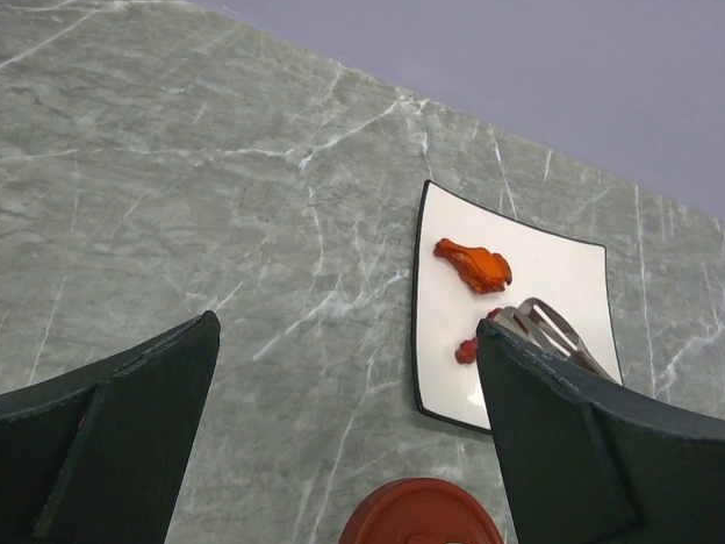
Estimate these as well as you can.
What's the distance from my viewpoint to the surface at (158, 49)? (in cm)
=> about 39.7 centimeters
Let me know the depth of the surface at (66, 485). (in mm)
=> about 76 millimeters
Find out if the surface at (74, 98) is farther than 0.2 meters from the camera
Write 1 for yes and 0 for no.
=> 1
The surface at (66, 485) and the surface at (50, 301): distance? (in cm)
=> about 24.1 centimeters
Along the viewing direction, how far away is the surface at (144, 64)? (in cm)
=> about 38.3 centimeters
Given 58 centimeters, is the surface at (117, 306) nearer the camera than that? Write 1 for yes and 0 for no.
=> 1
